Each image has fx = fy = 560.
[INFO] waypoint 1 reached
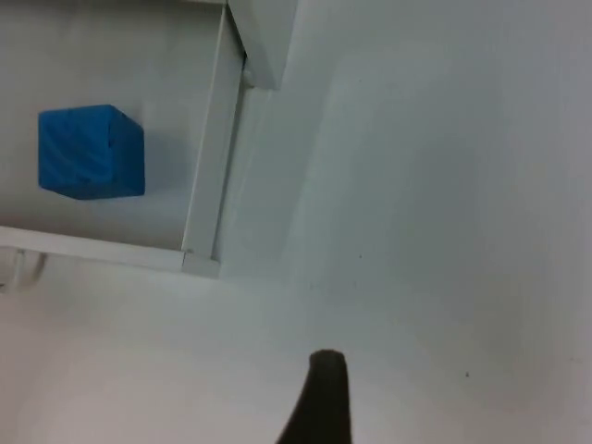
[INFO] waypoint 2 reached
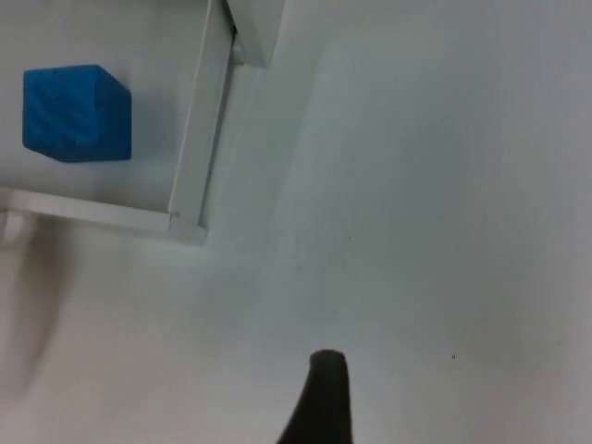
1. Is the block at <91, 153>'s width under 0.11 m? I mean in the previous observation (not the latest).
Yep.
